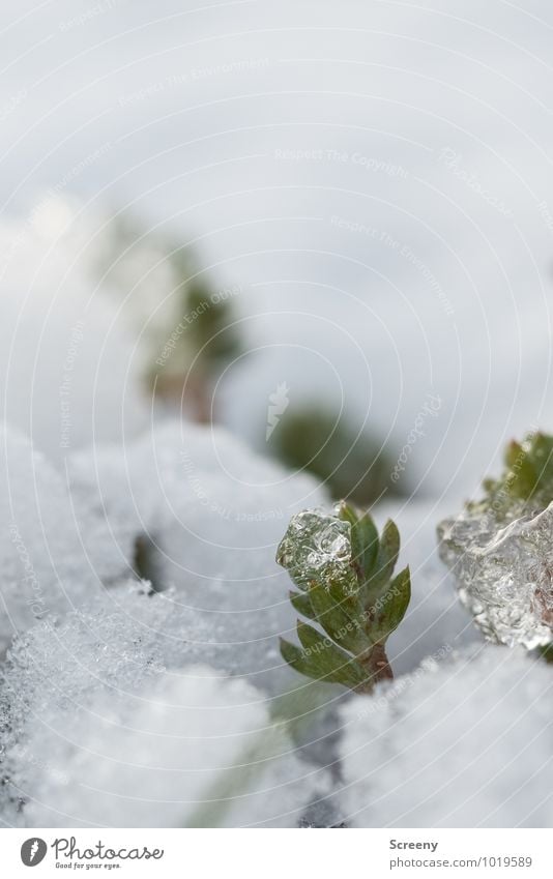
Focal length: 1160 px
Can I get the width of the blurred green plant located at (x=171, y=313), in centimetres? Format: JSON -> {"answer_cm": 1.4}
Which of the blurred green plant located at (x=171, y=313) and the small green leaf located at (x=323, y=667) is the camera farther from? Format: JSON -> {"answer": "blurred green plant"}
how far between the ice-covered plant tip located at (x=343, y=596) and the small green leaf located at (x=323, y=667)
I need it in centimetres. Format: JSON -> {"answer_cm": 0.8}
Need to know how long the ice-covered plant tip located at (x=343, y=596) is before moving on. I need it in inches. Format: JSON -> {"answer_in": 0.7}
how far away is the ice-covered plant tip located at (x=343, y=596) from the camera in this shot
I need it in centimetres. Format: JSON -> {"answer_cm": 10.6}
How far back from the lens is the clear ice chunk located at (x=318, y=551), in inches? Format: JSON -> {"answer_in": 4.2}
